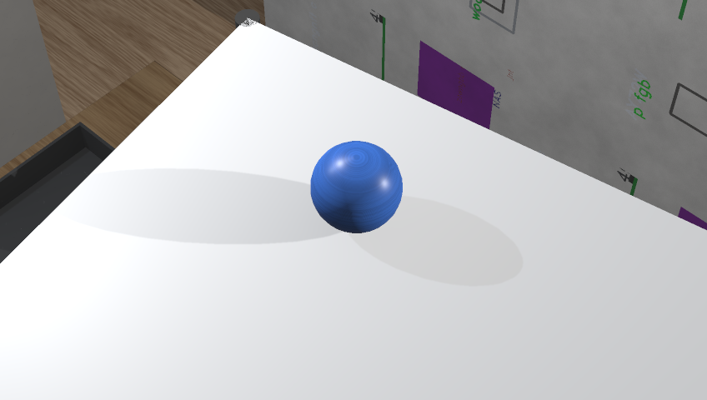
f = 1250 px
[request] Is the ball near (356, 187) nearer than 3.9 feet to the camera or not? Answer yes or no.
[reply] Yes.
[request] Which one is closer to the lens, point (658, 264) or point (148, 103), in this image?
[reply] Point (658, 264).
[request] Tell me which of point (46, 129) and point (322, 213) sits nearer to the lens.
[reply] Point (322, 213).
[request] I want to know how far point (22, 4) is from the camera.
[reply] Approximately 5 feet.
